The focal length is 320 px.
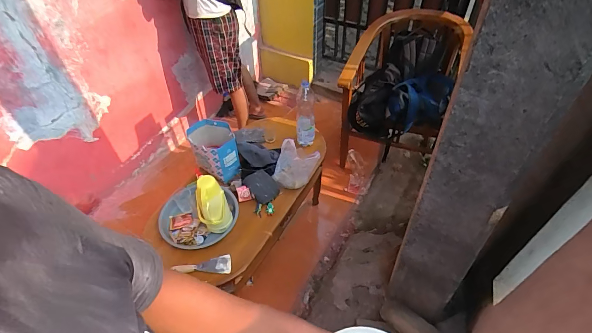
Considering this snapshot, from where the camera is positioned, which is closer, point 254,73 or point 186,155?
point 186,155

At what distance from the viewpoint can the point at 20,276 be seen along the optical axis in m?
0.195

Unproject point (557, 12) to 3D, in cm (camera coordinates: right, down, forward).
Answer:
(39.4, -23.1, 48.4)

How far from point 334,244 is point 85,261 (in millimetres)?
1517

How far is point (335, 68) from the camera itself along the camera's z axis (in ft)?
8.143

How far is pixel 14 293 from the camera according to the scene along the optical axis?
0.614 ft

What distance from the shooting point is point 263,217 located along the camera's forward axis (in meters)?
1.242

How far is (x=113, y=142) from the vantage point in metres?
1.671

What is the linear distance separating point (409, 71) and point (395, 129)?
0.341 m

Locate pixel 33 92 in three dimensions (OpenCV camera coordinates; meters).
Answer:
(-1.020, -0.289, 1.250)

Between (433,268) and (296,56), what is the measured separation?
70.19 inches

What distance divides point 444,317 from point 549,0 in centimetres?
112.9

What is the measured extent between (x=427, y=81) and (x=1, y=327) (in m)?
2.025

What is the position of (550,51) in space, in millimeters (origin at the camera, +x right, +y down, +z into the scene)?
(407, -184, 514)

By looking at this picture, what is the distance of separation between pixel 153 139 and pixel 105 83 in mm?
454

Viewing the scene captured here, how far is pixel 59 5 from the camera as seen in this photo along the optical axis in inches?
45.35

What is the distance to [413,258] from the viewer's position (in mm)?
1056

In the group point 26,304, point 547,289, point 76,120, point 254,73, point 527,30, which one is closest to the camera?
point 26,304

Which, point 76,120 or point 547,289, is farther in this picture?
point 76,120

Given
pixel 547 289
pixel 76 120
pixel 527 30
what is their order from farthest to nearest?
pixel 76 120 → pixel 547 289 → pixel 527 30

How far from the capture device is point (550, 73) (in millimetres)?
528

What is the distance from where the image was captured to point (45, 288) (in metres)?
0.204

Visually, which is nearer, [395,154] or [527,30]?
[527,30]
